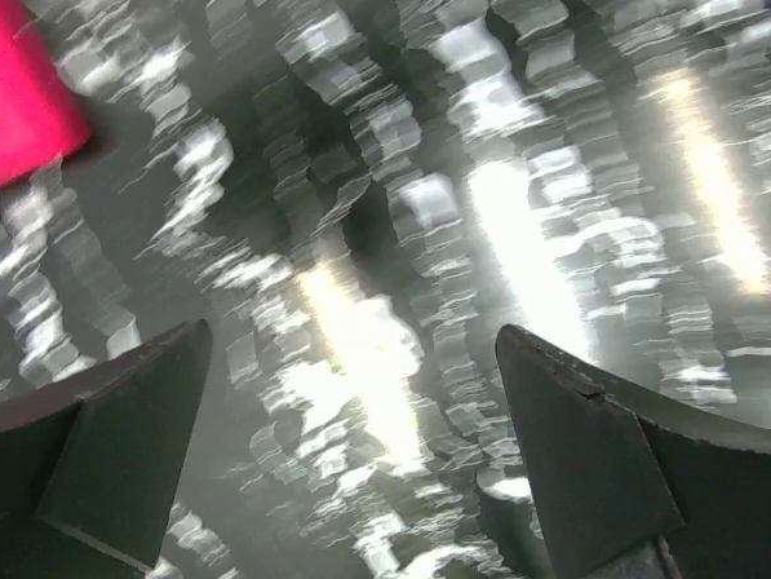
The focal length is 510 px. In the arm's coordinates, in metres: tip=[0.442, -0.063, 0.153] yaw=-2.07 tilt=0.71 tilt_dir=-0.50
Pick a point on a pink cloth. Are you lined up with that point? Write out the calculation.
Pink cloth: at (12, 114)
Where the gripper would land if lowered vertically: (355, 268)
Error right in the image ≈ -0.173 m
Error up in the image ≈ 0.080 m
Image right, in the arm's axes = (cos(yaw), sin(yaw)) = (cos(-2.07), sin(-2.07)) = (-0.479, -0.878)
Image up, in the arm's axes = (-sin(yaw), cos(yaw)) = (0.878, -0.479)
Move = error right × image right + error up × image up = -0.173 × (-0.479, -0.878) + 0.080 × (0.878, -0.479) = (0.153, 0.114) m
Target = tip + move = (0.442, -0.063) + (0.153, 0.114) = (0.595, 0.051) m
Length of the move = √(0.153² + 0.114²) = 0.191 m
Lined up (within 0.02 m)? 0.191 ≥ 0.02, so no
